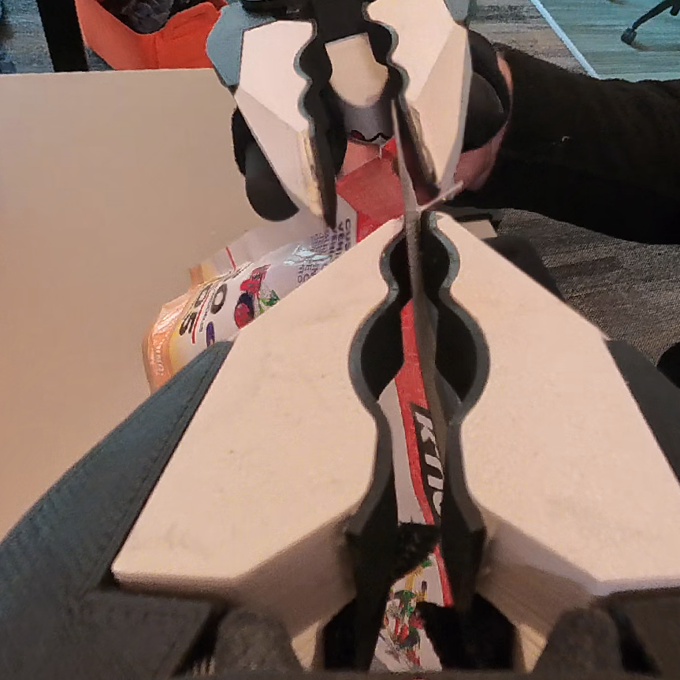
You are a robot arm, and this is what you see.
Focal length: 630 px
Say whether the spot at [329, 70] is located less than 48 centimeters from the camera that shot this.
yes
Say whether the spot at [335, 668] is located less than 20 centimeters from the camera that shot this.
no
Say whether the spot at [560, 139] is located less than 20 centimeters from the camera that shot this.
no
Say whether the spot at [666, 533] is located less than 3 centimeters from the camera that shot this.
no
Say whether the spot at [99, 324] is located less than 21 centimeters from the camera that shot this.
no
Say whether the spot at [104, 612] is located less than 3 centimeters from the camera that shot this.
no
